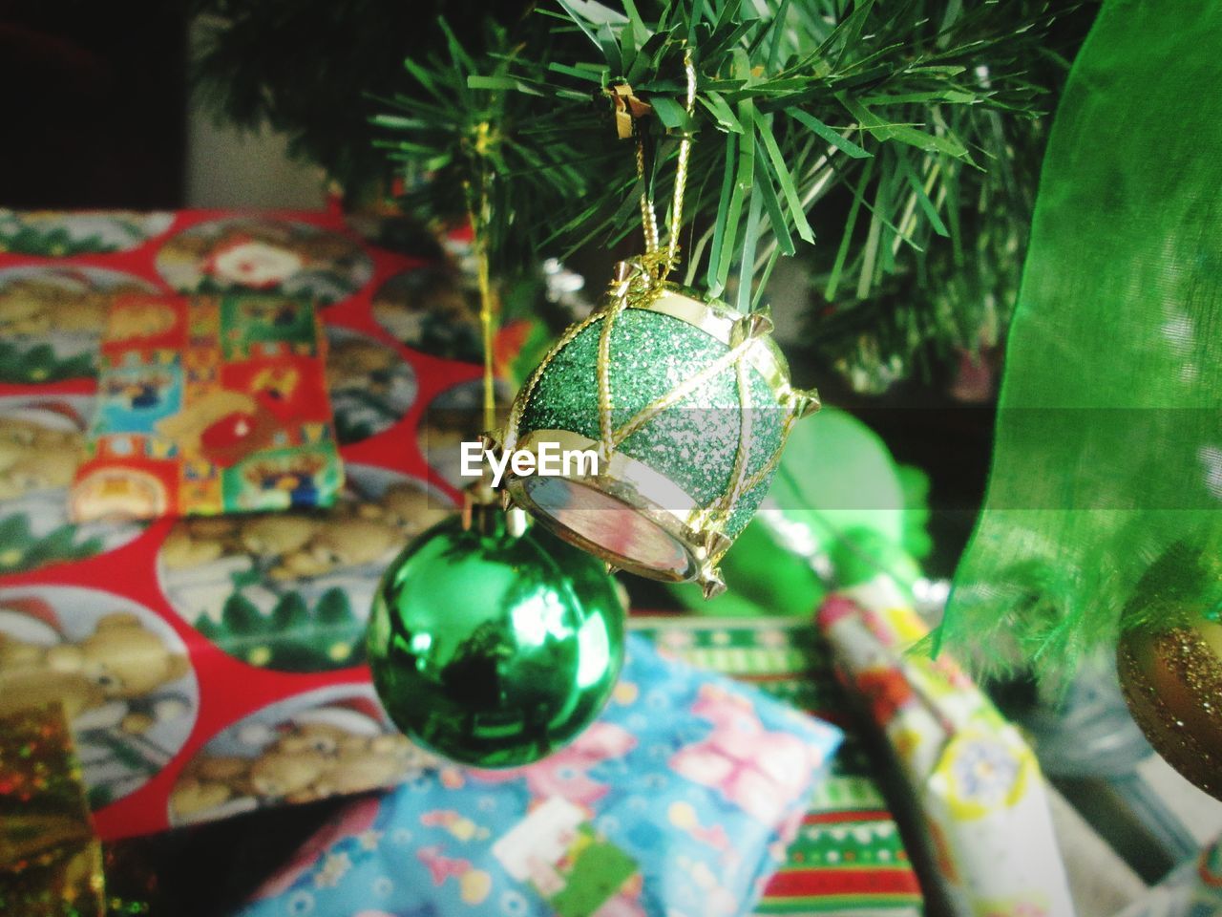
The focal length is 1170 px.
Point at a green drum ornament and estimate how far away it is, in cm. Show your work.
Pixel: (654, 428)
Edge pixels: (590, 550), (723, 304)
Size in pixels = √((723 − 590)² + (550 − 304)²) = 280 px
True size ≈ 4.5 cm
Depth = focal length × true size / size in pixels = 1170 × 4.5 / 280 = 18.8 cm
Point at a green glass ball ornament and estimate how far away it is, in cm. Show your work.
Pixel: (494, 641)
Edge pixels: (369, 631), (621, 650)
Size in pixels = √((621 − 369)² + (650 − 631)²) = 253 px
True size ≈ 5.4 cm
Depth = focal length × true size / size in pixels = 1170 × 5.4 / 253 = 25.0 cm
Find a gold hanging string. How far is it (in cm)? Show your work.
Pixel: (484, 273)
Edge pixels: (479, 123), (489, 429)
Size in pixels = √((489 − 479)² + (429 − 123)²) = 306 px
True size ≈ 7.2 cm
Depth = focal length × true size / size in pixels = 1170 × 7.2 / 306 = 27.5 cm
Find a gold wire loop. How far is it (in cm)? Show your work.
Pixel: (648, 209)
Edge pixels: (655, 283), (687, 48)
Size in pixels = √((687 − 655)² + (283 − 48)²) = 237 px
True size ≈ 4.0 cm
Depth = focal length × true size / size in pixels = 1170 × 4.0 / 237 = 19.7 cm
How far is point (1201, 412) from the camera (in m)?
0.18
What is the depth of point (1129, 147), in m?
0.19
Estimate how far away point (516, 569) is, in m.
0.25
